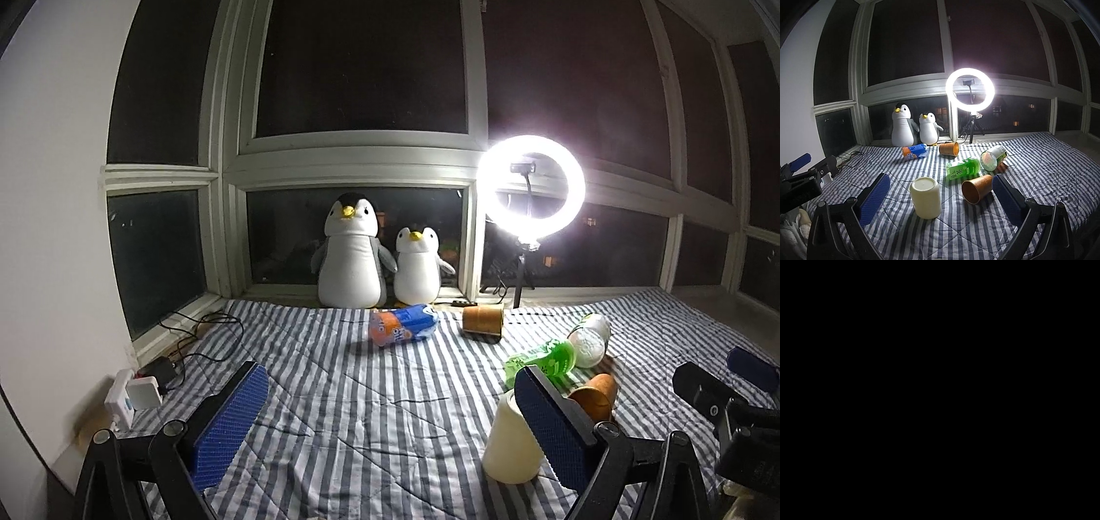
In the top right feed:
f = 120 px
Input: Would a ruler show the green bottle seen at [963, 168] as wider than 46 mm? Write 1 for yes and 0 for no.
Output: 1
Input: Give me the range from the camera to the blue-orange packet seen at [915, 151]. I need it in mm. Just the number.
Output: 597
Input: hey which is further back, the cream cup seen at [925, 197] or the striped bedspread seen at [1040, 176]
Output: striped bedspread
